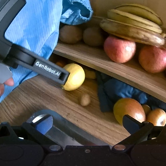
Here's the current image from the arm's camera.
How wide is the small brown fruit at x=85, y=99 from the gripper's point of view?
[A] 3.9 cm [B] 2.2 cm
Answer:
[B] 2.2 cm
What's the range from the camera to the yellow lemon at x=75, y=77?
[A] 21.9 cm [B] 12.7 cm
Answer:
[A] 21.9 cm
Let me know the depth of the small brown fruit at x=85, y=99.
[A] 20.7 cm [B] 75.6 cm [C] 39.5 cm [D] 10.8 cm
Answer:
[A] 20.7 cm
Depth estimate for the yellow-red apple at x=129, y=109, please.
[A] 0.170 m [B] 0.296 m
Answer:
[A] 0.170 m
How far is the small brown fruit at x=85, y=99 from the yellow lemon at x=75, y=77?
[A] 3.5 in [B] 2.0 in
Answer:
[B] 2.0 in
